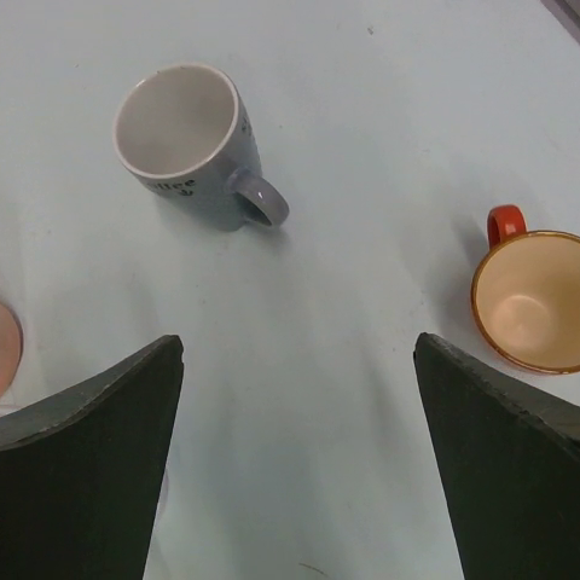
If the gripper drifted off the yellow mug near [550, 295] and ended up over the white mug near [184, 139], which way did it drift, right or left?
left
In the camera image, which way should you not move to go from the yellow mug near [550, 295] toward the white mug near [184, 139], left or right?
right
